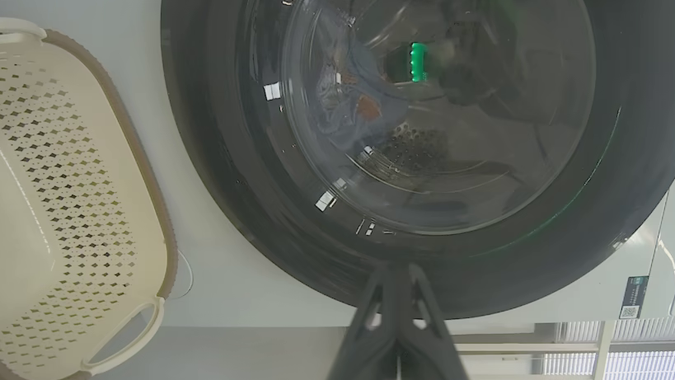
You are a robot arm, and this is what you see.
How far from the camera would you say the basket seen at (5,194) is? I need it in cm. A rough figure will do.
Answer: In this image, the depth of the basket seen at (5,194) is roughly 50 cm.
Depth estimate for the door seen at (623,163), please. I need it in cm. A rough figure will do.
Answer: The door seen at (623,163) sits 34 cm from the camera.
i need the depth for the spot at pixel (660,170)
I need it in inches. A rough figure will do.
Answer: The spot at pixel (660,170) lies at roughly 13 in from the camera.
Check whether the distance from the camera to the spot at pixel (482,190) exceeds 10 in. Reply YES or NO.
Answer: YES
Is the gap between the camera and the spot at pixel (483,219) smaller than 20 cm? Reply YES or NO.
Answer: NO
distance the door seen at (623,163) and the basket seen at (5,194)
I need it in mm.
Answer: The direct distance between the door seen at (623,163) and the basket seen at (5,194) works out to 655 mm.
